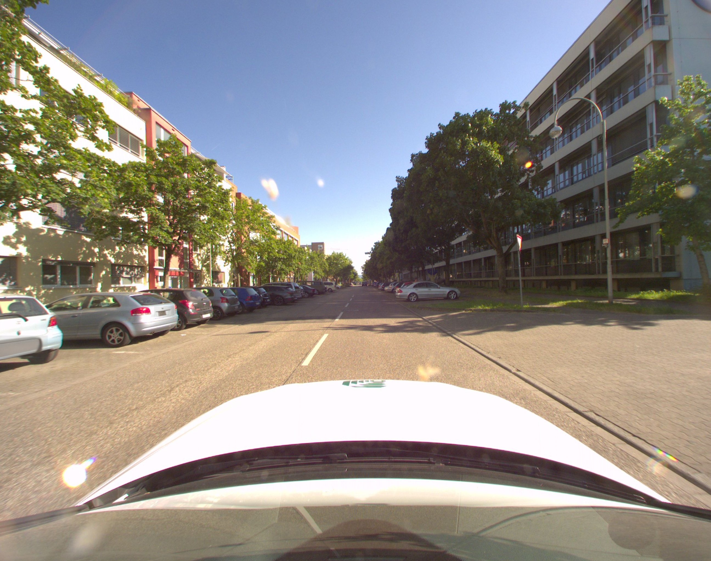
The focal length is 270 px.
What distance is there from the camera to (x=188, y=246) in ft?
86.0

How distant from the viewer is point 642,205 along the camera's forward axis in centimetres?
1140

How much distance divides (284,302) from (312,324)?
10.4m

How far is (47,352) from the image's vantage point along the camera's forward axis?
18.5ft

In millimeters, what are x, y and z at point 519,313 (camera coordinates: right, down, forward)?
(5733, 1241, 9600)

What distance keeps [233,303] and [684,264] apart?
2490cm

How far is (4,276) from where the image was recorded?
1317 centimetres

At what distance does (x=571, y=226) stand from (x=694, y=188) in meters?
15.3

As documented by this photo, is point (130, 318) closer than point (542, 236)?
Yes

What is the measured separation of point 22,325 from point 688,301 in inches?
774

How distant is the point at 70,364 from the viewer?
546cm

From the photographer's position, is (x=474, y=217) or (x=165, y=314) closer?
(x=165, y=314)

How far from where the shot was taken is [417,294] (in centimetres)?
1952

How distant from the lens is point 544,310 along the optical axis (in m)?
9.92

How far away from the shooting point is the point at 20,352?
4925 millimetres

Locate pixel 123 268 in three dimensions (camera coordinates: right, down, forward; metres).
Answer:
(-17.43, -0.76, 19.53)

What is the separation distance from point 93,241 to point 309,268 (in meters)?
40.8

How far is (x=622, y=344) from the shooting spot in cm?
535

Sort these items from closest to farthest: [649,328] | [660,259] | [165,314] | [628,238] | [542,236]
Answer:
1. [649,328]
2. [165,314]
3. [660,259]
4. [628,238]
5. [542,236]

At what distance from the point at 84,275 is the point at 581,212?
4009 centimetres

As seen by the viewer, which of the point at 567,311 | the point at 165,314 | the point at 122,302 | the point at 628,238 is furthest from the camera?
the point at 628,238

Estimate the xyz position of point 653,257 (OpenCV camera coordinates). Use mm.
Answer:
(17566, -1294, 15960)
